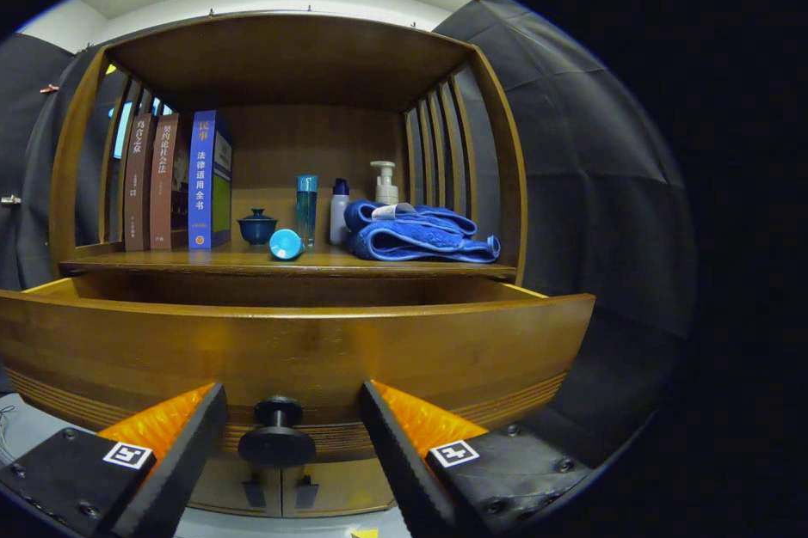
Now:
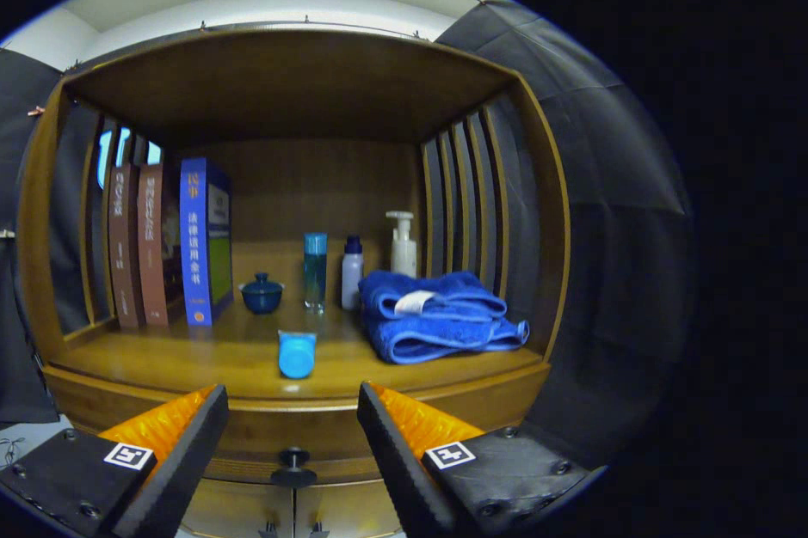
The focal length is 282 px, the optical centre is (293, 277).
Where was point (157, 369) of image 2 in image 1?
[161, 260]
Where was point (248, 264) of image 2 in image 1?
[246, 205]
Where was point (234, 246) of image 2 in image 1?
[234, 191]
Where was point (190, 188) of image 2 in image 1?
[201, 133]
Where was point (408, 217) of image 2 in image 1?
[390, 165]
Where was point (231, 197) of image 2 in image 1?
[234, 150]
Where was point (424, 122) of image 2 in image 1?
[405, 92]
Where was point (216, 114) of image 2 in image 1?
[226, 79]
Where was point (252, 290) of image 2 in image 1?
[249, 219]
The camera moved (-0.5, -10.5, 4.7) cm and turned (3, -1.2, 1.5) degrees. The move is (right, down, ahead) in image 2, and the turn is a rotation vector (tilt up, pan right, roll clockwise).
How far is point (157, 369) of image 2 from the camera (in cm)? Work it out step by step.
In image 1: (161, 260)
Lens distortion: too large to triangulate
Depth: about 23.9 cm
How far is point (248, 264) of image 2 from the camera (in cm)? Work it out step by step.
In image 1: (246, 205)
Lens distortion: too large to triangulate
Depth: about 53.7 cm
